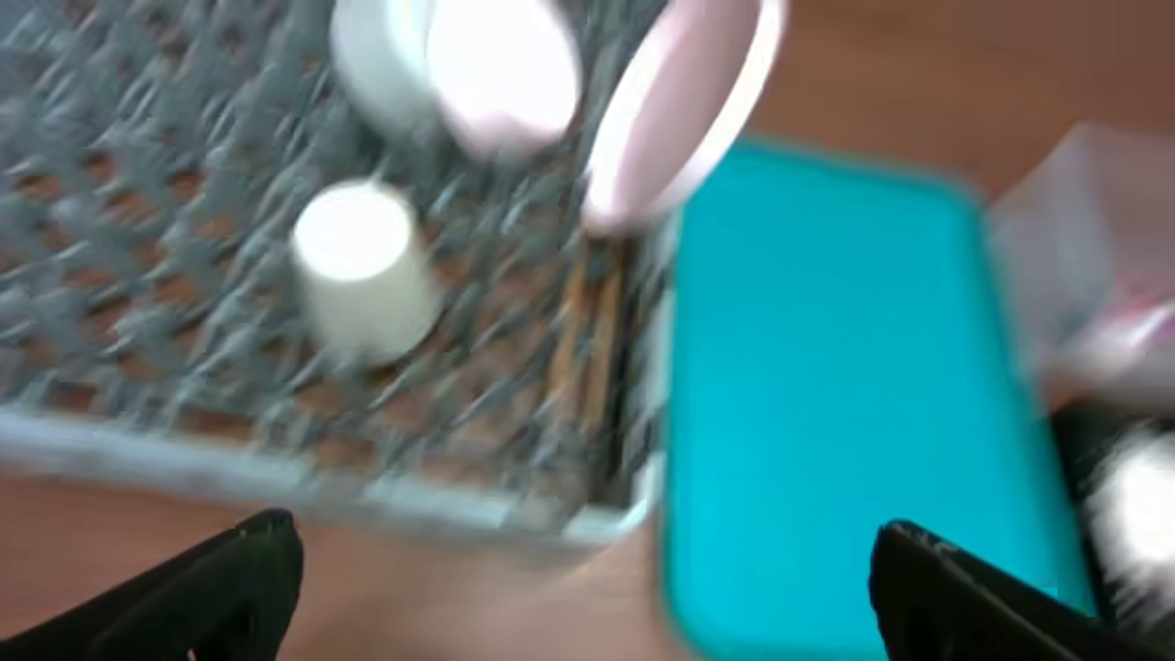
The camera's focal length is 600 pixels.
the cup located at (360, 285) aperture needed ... 7 centimeters.
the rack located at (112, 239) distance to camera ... 38 centimeters.
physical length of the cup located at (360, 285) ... 11 centimeters.
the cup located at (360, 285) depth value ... 30 centimeters.
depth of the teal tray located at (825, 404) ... 45 centimeters.
